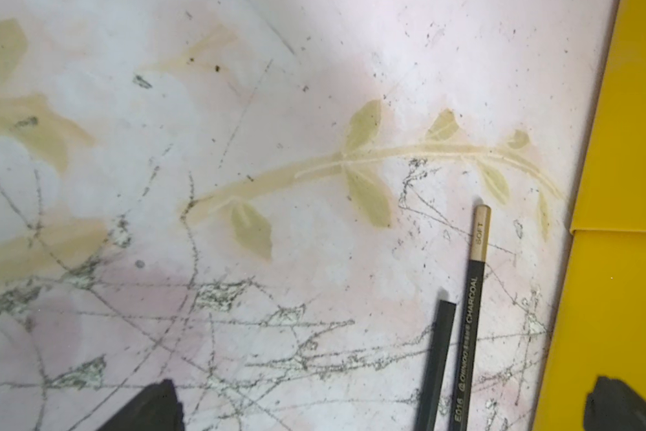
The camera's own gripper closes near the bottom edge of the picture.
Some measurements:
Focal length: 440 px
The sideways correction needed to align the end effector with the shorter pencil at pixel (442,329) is 2.5 centimeters right.
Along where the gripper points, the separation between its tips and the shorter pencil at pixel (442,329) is 7.6 centimeters.
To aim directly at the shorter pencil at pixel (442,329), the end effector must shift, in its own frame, down.
